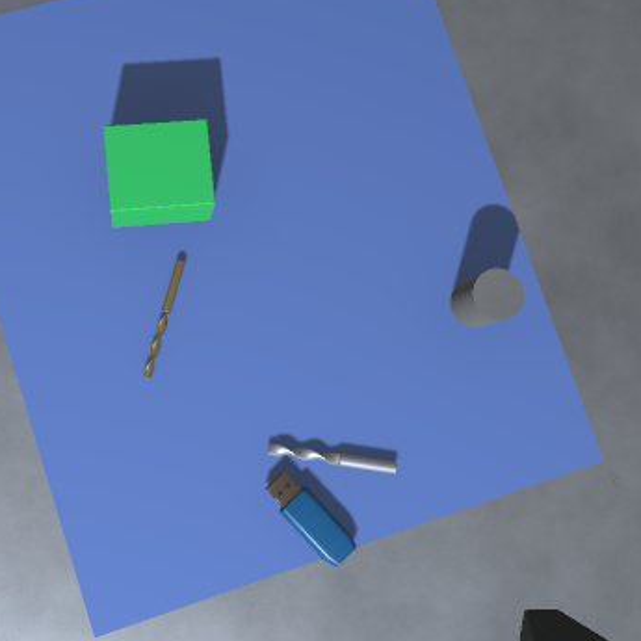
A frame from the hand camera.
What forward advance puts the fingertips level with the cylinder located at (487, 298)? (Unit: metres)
0.27 m
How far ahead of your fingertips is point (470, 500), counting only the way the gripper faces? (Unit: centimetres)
25 cm
